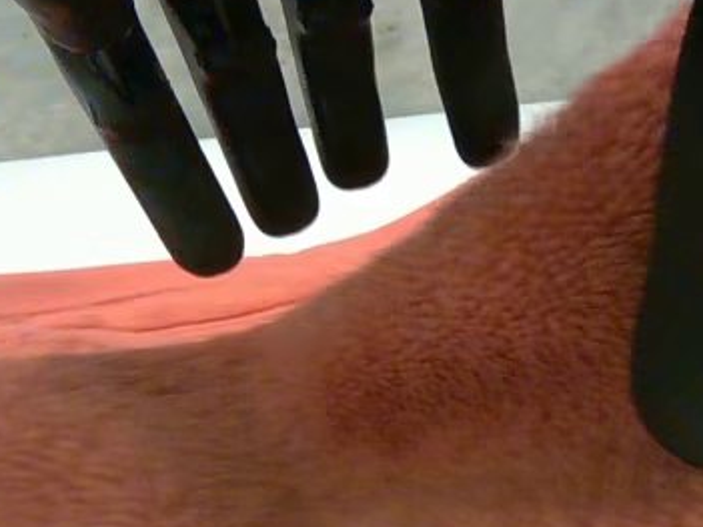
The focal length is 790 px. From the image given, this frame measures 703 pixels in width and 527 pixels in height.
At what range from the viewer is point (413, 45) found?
2.399 ft

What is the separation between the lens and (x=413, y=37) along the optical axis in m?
0.729

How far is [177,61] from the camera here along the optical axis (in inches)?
25.92

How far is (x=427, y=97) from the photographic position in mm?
746
